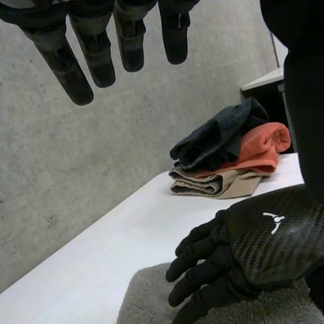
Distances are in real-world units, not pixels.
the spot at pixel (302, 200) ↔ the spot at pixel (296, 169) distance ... 43.1 cm
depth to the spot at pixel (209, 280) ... 21.7 cm
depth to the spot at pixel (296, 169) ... 58.7 cm
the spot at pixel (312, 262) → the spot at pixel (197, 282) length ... 9.6 cm
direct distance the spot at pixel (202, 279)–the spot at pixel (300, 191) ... 11.1 cm
